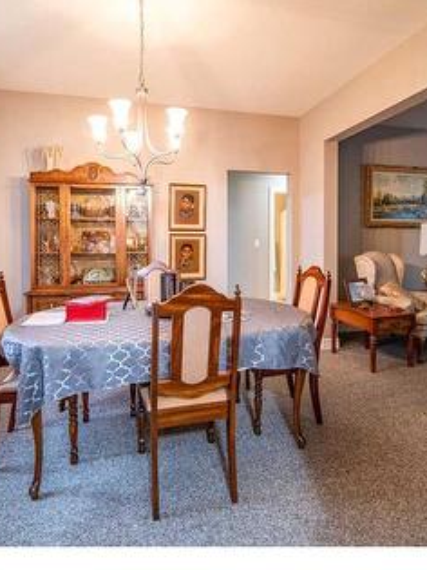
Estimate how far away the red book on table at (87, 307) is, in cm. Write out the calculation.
Edge pixels: (64, 309), (109, 308)
True span ≈ 25.7 cm
Apparent span = √((109 − 64)² + (309 − 308)²) = 45 px
Focal length ≈ 350 px
Distance = focal length × true span / apparent span = 350 × 25.7 / 45 = 199.9 cm
